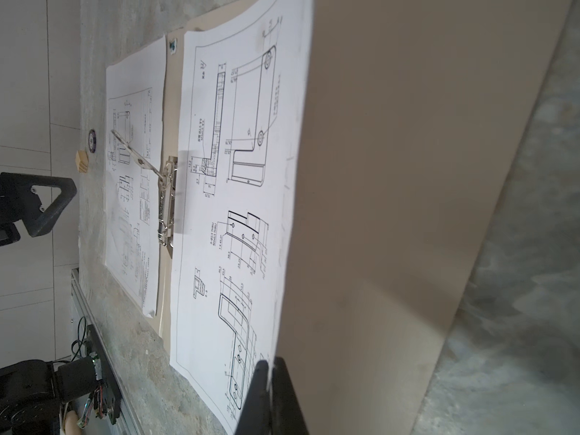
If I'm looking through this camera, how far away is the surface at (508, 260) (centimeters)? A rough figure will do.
Approximately 10 cm
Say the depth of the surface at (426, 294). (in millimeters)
Approximately 109 mm
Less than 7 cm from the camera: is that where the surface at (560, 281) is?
No
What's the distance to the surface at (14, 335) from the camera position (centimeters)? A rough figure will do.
Approximately 58 cm
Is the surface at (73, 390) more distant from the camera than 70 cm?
No
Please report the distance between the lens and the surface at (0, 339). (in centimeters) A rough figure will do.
Approximately 56 cm
